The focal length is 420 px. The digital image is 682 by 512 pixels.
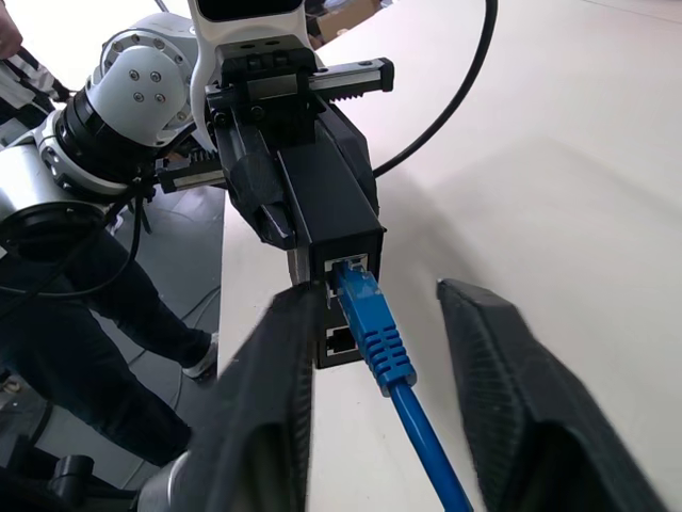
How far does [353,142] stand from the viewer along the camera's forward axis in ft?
0.48

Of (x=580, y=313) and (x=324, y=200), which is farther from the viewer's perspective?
(x=580, y=313)

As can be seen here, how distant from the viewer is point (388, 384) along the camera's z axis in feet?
0.30

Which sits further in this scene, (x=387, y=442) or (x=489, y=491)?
(x=387, y=442)

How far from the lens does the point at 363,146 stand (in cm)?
14.7

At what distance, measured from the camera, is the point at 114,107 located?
8.65 inches

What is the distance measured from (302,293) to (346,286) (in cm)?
2.4

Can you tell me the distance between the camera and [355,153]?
140 millimetres

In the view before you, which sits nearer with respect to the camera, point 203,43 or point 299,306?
point 299,306

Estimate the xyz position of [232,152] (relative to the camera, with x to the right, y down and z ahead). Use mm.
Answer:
(-33, -33, 136)

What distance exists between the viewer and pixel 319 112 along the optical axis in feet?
0.52

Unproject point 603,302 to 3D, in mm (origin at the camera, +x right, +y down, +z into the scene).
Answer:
(124, 22, 192)

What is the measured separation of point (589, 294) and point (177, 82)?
9.08 inches

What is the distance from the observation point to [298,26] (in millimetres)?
164

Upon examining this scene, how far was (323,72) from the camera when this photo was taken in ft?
0.52

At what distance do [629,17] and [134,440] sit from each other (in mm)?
1024

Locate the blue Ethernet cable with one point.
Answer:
(374, 336)

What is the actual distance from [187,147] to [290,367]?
0.774 ft
